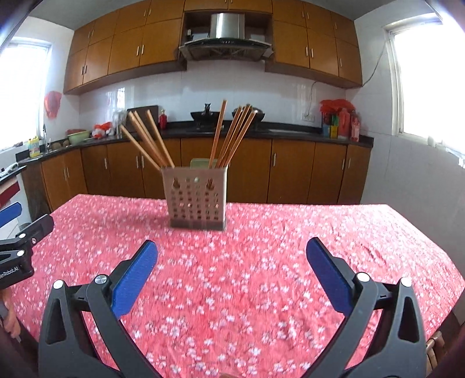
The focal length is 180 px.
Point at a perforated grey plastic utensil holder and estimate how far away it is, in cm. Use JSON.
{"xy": [196, 206], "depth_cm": 37.4}
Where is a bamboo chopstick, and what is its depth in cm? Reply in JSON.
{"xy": [136, 144], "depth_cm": 31.6}
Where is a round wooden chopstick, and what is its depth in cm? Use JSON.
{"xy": [252, 114], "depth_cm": 27.7}
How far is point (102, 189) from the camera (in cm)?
151.9
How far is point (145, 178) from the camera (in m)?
1.503
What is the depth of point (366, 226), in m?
0.402
